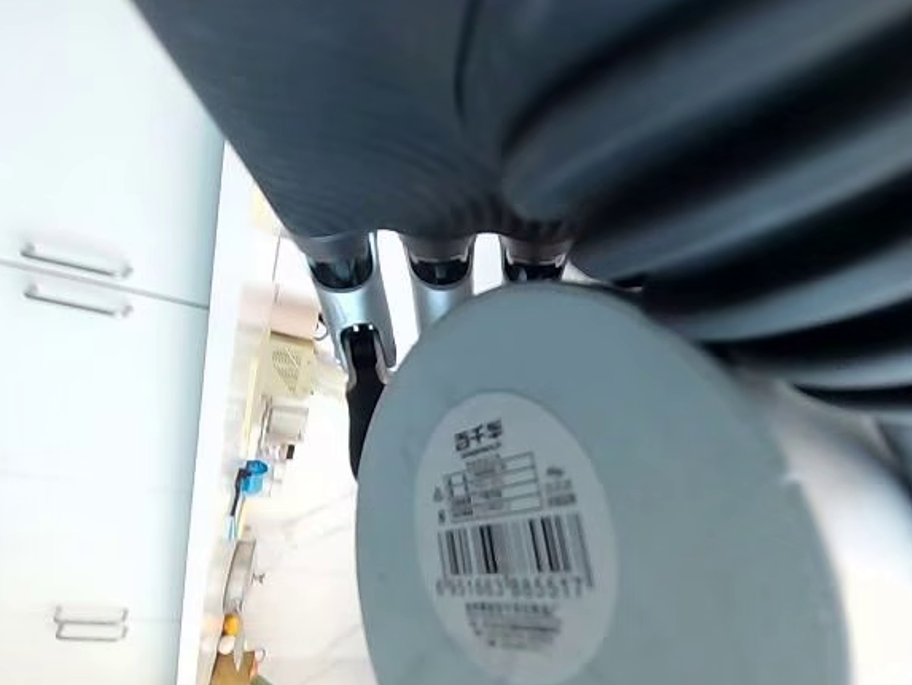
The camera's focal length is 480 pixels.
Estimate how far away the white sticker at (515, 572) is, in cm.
8.5
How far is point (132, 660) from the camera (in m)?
1.022
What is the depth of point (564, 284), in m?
0.076
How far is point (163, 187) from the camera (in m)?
0.611
